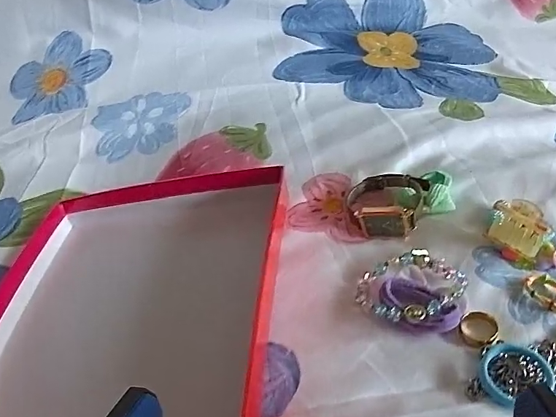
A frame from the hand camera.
Which side edge of the frame is the watch closest to: left or right?

right

If arms enter from the left and right edges of the photo and the nearer arm always does the grasp, should the left arm take the watch?

no

If the robot turned its wrist camera as little as possible so that the shallow red-rimmed box located at (151, 282) just slipped out of view, would it turn left or right?

right

